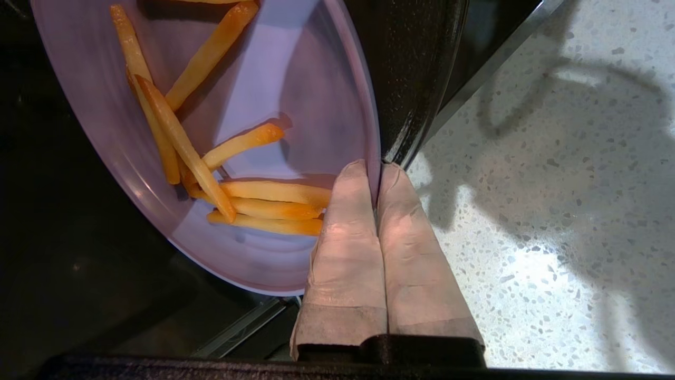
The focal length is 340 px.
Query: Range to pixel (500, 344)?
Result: 20.1 centimeters
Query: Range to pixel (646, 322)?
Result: 15.2 centimeters
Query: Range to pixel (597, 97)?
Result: 13.5 centimeters
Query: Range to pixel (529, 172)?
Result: 16.0 centimeters
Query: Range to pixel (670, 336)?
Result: 14.9 centimeters
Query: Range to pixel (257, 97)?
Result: 16.4 centimeters
